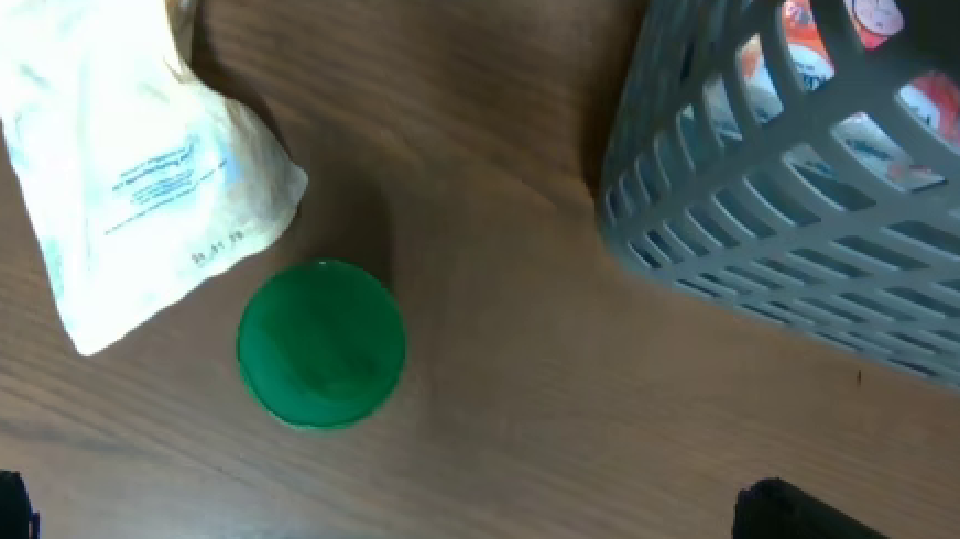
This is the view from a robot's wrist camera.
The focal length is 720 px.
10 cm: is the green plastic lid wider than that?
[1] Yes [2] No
2
